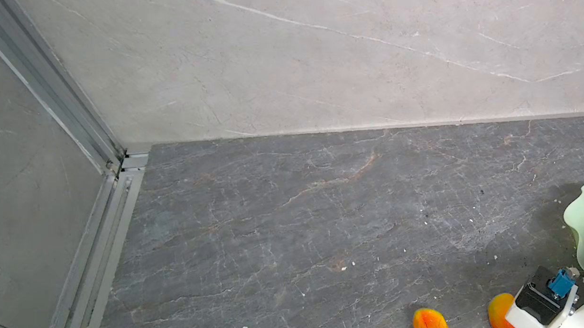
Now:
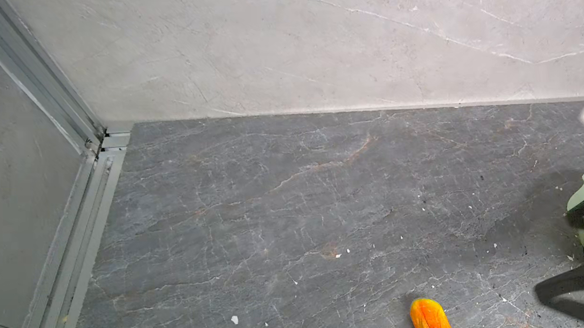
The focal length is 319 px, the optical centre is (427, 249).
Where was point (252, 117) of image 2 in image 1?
[262, 137]
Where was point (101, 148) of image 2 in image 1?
[121, 168]
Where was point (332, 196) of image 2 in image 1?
[338, 211]
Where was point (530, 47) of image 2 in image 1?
[527, 67]
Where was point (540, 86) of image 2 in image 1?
[538, 103]
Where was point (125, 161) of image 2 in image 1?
[144, 181]
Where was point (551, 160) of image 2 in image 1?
[550, 174]
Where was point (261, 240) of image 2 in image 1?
[270, 254]
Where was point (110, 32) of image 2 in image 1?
[133, 62]
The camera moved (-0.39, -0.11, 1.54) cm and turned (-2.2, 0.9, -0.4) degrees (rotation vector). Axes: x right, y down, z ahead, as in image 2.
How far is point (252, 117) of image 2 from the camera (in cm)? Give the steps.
In image 1: (262, 137)
Lens distortion: small, but non-square pixels can throw off triangulation
Depth ≈ 52.1 cm
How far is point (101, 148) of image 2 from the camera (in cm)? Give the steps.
In image 1: (121, 168)
Lens distortion: small, but non-square pixels can throw off triangulation
Depth ≈ 47.0 cm
